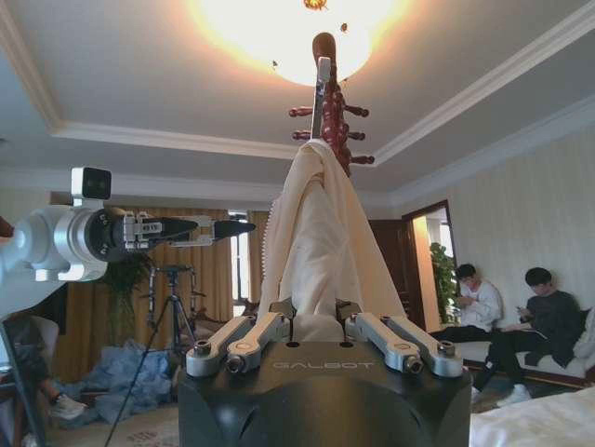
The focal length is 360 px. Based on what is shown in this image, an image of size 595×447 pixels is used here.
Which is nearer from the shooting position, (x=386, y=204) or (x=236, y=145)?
(x=236, y=145)

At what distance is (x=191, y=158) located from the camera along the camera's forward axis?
3.926 meters

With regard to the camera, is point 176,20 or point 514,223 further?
point 514,223

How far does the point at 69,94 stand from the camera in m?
2.898

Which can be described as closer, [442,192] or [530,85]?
[530,85]

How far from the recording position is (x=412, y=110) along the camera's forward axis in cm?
342.1

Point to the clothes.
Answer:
(321, 242)

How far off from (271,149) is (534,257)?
294.1cm

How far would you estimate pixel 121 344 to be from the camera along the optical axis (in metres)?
4.313

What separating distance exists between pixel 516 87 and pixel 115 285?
4.502 metres

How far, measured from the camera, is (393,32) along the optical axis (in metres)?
2.392

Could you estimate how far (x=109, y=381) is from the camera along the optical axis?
343.3 cm

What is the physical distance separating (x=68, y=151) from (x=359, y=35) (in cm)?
314.3

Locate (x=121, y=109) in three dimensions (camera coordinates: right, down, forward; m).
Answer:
(-1.506, -1.023, 3.154)

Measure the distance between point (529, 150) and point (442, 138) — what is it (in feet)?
2.879

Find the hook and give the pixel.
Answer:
[321,93]

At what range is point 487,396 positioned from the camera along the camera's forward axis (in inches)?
123.47

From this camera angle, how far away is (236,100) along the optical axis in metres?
3.115

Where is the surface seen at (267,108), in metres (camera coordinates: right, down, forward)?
(-0.237, -1.065, 3.278)
